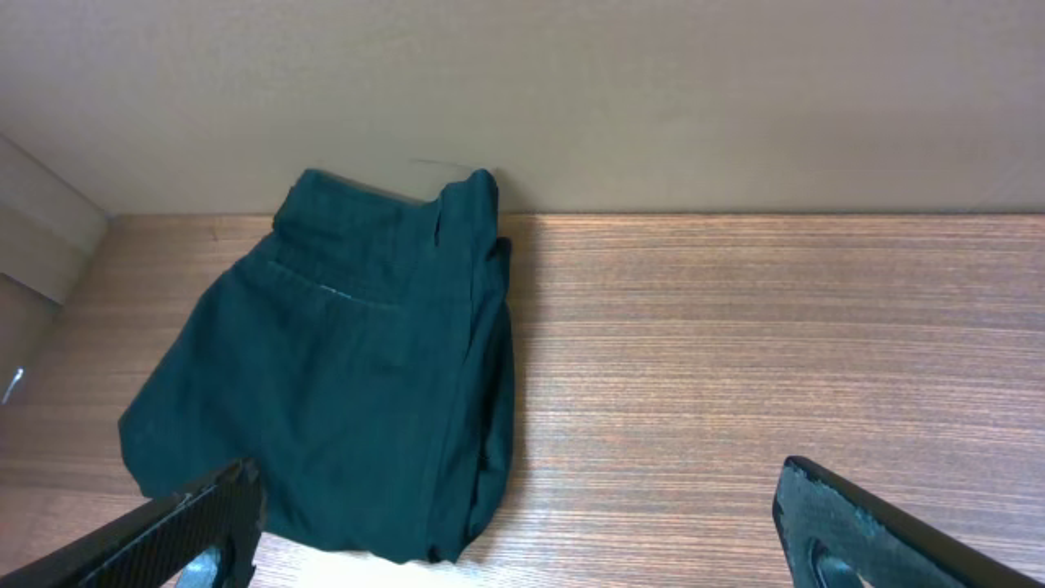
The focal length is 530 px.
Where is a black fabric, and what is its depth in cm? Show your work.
Location: (335, 376)
Edge pixels: (315, 545), (319, 171)
Size in the image = √((319 - 315)² + (545 - 171)²) = 374 px
Physical size ≈ 29.7 cm
Distance = focal length · physical size / size in the image = 530 · 29.7 / 374 = 42.1 cm
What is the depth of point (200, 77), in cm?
37.3
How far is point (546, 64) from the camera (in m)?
0.33
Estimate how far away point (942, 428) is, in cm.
33.9
